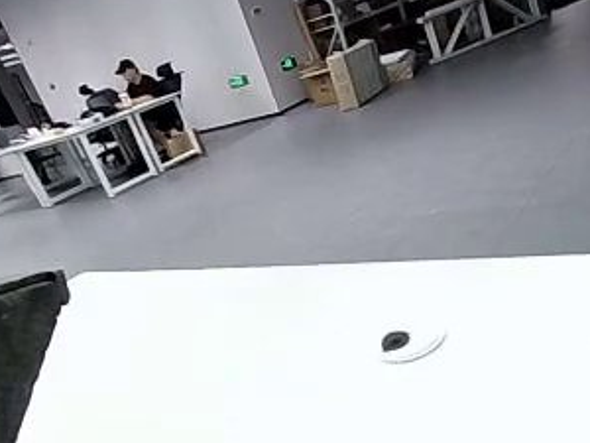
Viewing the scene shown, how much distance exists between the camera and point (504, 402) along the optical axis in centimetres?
36.9

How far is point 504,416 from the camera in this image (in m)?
0.36

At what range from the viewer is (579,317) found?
41.9cm

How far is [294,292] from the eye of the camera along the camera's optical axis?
0.65m

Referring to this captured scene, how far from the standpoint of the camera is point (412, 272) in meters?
0.59

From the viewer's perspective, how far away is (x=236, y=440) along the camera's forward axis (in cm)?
44.2

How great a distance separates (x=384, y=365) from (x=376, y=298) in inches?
4.45

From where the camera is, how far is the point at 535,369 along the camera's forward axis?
0.39 metres

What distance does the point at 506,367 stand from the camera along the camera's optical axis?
1.316 feet

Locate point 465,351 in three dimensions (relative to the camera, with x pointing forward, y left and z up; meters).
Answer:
(0.436, -0.128, -0.098)

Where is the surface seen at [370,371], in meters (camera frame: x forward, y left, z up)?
(0.458, -0.060, -0.117)

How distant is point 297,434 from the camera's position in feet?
1.38

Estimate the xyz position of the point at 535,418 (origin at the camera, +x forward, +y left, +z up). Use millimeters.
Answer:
(348, -146, -119)
